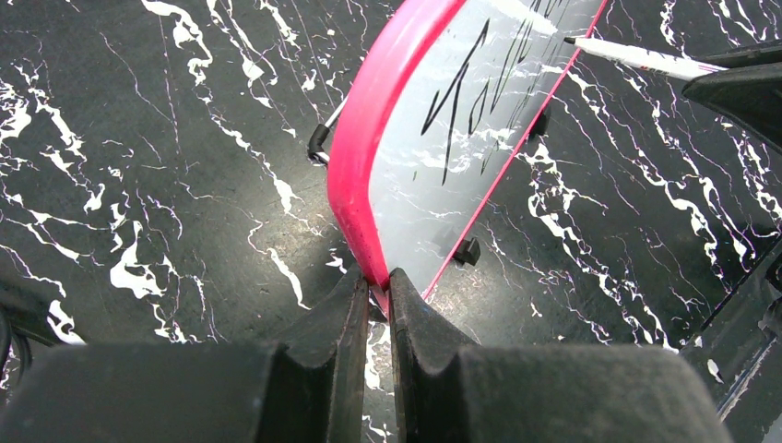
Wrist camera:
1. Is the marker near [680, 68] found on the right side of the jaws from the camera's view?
yes
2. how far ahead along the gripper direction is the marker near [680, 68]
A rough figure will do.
approx. 13 cm
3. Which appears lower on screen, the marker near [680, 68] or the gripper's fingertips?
the gripper's fingertips
